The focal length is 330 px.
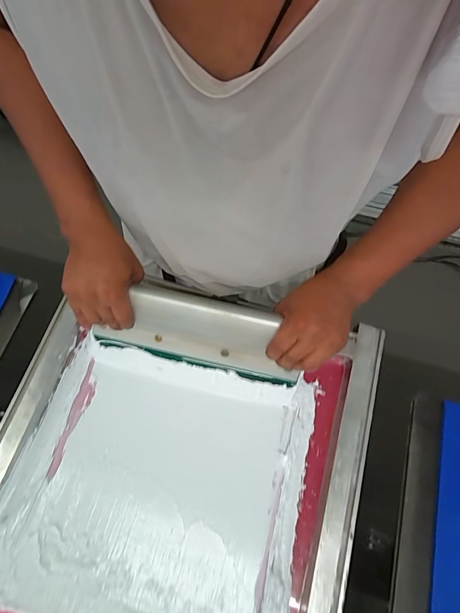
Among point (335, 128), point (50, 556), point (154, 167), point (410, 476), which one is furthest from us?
point (410, 476)

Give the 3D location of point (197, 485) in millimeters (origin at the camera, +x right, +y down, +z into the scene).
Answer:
(-44, 242, 425)

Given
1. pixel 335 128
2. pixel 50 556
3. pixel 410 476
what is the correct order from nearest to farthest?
pixel 335 128 → pixel 50 556 → pixel 410 476

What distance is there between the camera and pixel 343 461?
432mm

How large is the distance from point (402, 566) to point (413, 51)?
516 millimetres

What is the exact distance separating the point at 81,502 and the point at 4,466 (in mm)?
110

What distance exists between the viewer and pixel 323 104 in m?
0.192

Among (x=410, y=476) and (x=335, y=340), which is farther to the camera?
(x=410, y=476)

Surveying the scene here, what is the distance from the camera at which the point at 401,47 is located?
0.167 metres

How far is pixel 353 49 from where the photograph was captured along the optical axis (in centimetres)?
17.1

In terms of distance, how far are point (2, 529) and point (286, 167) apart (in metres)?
0.509

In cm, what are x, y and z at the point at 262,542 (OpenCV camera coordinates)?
(4.1, 30.2, 40.4)

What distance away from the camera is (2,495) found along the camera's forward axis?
0.395 metres

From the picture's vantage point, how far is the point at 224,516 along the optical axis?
413 millimetres

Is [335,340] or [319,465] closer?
[335,340]

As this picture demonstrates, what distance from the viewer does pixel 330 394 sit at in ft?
1.606

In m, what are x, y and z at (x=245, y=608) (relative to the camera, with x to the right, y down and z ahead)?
(0.018, 0.362, 0.372)

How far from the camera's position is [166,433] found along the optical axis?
44.6 centimetres

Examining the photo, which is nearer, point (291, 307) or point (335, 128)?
point (335, 128)

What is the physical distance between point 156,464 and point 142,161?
36.7cm

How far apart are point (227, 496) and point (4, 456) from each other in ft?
0.979

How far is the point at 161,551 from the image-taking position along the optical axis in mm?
389

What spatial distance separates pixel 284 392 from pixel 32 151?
0.438 metres
